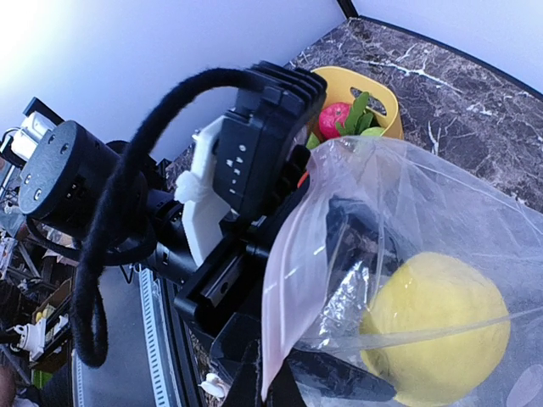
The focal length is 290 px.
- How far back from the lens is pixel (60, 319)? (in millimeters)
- Around 773mm.
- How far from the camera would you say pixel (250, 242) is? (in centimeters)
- The depth is 14.2cm.
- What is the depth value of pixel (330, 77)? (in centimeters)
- The depth is 42.1cm.
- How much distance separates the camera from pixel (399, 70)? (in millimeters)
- Approximately 481mm.
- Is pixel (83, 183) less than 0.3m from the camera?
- yep
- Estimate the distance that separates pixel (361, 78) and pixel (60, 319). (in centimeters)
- roughly 108.6cm
